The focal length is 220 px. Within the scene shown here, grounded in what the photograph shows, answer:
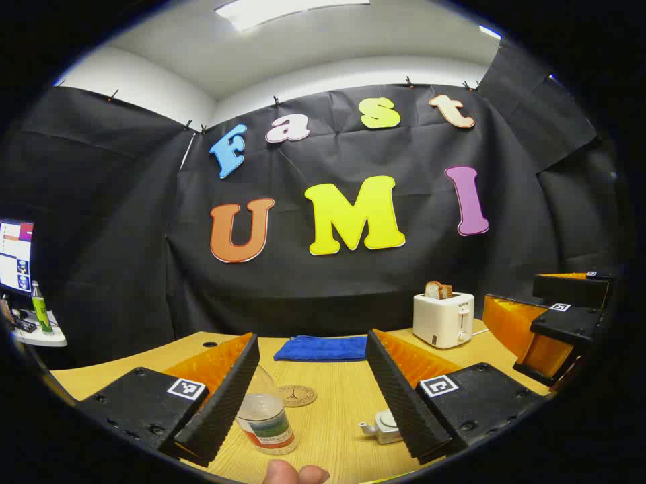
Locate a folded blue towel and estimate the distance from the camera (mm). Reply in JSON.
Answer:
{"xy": [321, 348], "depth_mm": 520}

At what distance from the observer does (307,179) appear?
782mm

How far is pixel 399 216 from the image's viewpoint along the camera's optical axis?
2.316ft

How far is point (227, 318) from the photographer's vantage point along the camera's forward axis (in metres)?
0.71

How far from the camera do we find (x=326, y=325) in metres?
0.67

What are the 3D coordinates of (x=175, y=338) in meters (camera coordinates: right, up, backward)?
(-0.629, -0.467, -0.669)

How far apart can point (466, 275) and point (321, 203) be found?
2.000 feet

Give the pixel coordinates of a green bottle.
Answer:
(41,308)

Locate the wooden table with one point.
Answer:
(337, 417)

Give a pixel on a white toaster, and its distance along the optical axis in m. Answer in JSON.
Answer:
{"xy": [443, 320], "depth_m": 0.423}

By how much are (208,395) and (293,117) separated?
3.722 ft

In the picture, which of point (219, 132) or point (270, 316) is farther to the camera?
point (219, 132)

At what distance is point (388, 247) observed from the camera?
0.69 metres

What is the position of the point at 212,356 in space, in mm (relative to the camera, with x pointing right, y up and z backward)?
(-64, -76, -97)

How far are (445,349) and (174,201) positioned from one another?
1.24 metres

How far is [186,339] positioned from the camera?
58.3 cm

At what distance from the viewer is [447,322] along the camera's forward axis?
41.6 cm

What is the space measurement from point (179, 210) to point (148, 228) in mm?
193

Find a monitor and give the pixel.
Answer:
[15, 255]

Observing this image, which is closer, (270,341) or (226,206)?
(270,341)

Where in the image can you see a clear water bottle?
(264, 418)

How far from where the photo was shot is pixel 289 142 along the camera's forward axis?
0.84 metres

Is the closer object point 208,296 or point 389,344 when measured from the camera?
point 389,344
